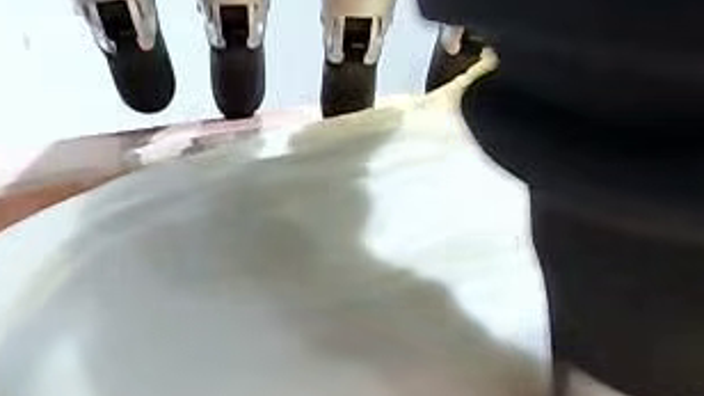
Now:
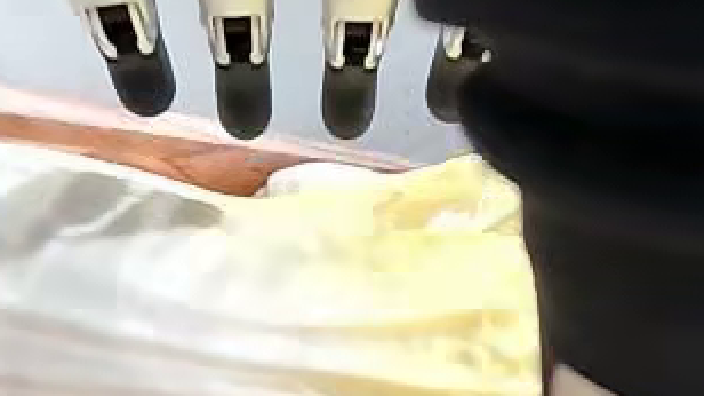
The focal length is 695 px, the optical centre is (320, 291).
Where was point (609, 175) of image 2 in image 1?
on the gripper
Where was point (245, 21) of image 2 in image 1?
on the gripper
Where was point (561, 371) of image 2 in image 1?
on the gripper
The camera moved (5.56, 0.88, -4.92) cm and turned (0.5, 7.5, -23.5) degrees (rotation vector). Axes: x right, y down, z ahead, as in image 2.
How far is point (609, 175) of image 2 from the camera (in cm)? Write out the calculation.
Match in image 1: it moves with the camera, so can't triangulate
Depth ≈ 5.5 cm
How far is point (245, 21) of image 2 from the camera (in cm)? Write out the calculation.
Match in image 1: it moves with the camera, so can't triangulate
Depth ≈ 14.8 cm
